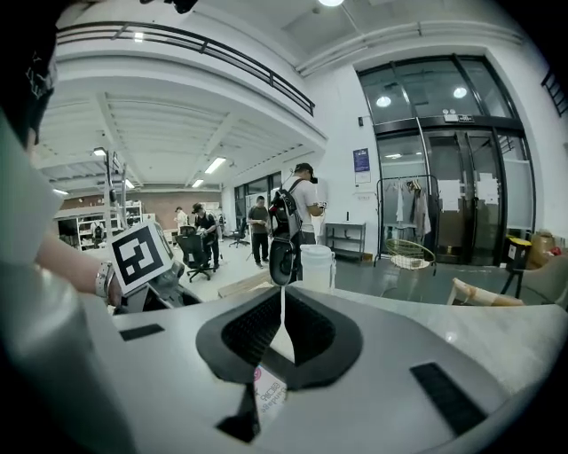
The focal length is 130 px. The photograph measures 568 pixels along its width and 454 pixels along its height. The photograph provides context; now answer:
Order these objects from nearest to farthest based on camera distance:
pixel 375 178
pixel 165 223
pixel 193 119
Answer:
pixel 193 119, pixel 375 178, pixel 165 223

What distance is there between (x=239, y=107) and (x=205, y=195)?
4.439m

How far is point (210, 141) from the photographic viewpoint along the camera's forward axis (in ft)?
7.446

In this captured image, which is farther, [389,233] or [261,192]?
[261,192]

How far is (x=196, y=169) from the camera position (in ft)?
10.975

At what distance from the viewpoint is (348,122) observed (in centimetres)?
222.0

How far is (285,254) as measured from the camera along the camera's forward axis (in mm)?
1203

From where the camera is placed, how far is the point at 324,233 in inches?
102.51

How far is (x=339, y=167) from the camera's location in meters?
2.478

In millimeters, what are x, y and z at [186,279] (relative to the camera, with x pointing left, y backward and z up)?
(1941, -2195, -1124)

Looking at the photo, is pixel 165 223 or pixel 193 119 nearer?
pixel 193 119

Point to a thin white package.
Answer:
[269,394]

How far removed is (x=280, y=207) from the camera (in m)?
1.219

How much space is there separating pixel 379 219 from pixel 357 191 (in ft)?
2.123

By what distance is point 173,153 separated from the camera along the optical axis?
2504 mm

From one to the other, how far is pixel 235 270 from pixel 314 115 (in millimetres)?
4042

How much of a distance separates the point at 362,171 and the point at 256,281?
9.092ft

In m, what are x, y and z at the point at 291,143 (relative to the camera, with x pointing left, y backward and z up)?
(-0.156, -2.876, 1.880)
